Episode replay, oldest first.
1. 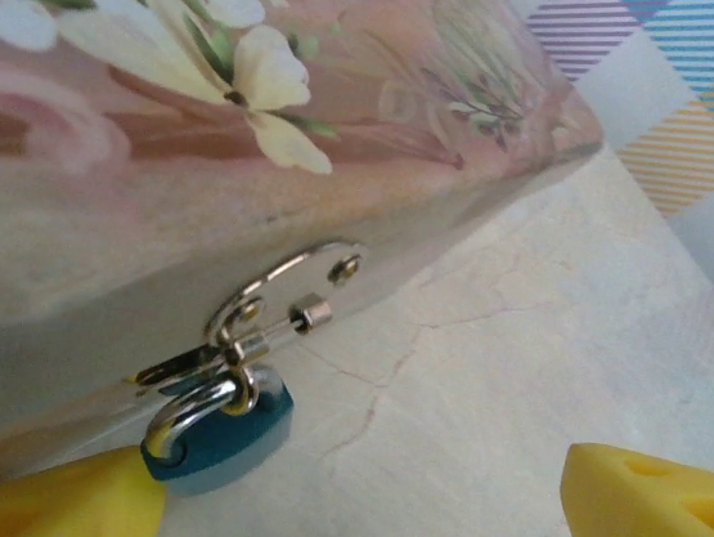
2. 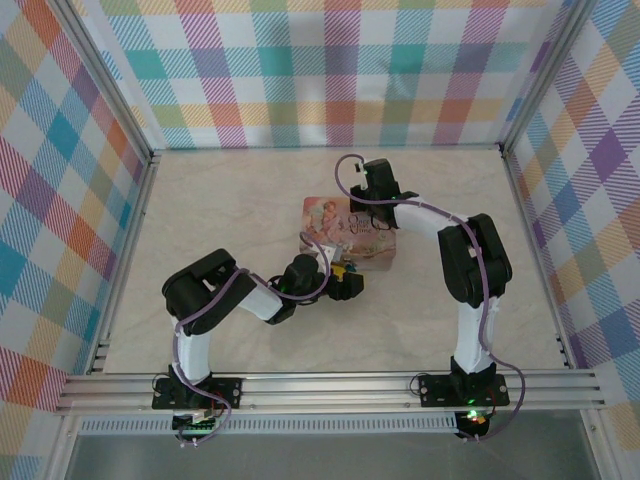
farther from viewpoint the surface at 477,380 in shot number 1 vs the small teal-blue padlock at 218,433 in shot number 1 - The surface at 477,380 in shot number 1.
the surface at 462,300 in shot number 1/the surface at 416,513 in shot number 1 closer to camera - The surface at 416,513 in shot number 1.
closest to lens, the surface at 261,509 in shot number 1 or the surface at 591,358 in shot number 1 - The surface at 261,509 in shot number 1.
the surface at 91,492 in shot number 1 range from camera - 7.1 centimetres.
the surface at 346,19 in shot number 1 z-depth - 7.5 centimetres.
